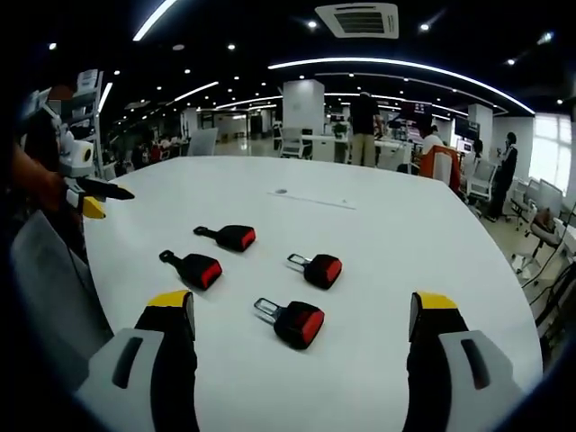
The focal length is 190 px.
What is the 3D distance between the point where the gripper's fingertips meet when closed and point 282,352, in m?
0.119

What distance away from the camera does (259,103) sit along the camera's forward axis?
229.76 inches

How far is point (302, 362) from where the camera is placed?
16.7 centimetres

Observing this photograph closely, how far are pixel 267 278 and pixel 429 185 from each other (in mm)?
1012

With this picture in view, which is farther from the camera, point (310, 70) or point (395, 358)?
point (310, 70)

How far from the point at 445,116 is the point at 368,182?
21.452 ft

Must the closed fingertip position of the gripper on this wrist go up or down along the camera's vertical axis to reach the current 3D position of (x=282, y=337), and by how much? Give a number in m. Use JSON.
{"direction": "down", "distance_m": 0.087}

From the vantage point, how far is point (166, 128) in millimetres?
4818

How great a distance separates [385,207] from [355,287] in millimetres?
388

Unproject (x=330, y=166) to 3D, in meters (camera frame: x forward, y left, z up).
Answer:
(1.178, -0.233, 0.290)

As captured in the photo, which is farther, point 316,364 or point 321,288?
point 321,288

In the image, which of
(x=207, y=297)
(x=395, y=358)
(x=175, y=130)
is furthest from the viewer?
(x=175, y=130)

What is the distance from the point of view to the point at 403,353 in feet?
0.517

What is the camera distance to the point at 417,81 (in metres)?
3.477

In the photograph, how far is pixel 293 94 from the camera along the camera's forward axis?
4.773 m

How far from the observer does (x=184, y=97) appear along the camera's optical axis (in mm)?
4789

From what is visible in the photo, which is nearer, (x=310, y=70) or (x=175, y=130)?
(x=310, y=70)

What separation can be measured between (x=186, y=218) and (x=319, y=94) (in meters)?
5.630

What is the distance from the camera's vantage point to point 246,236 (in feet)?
1.210

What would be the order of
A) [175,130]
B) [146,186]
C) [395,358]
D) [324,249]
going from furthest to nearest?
[175,130] > [146,186] > [324,249] > [395,358]

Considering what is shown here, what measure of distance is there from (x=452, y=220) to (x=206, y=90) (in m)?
6.768

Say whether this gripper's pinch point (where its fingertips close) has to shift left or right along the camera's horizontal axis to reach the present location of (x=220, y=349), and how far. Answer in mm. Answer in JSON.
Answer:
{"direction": "left", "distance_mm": 95}

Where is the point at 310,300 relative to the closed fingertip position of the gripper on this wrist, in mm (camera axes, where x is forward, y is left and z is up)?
(134, -21, -70)

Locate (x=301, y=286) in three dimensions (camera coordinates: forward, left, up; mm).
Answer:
(285, -11, -119)

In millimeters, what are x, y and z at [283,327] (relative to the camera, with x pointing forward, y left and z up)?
(191, 12, -134)

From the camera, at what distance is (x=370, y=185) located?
2.623 feet

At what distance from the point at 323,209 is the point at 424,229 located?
1.004 ft
